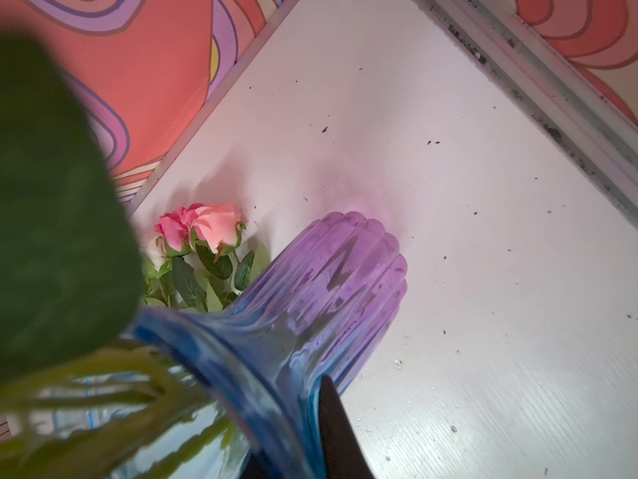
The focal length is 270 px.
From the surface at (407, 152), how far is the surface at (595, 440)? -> About 280 millimeters.
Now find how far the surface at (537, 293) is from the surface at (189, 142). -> About 452 millimeters.
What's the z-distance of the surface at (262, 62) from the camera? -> About 339 millimeters.
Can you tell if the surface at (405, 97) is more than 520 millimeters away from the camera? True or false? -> False.
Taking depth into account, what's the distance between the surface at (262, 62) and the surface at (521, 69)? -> About 282 millimeters.
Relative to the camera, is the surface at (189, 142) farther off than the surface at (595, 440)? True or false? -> True.
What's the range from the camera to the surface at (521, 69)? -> About 275 millimeters.
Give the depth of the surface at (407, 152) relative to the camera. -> About 282 millimeters.
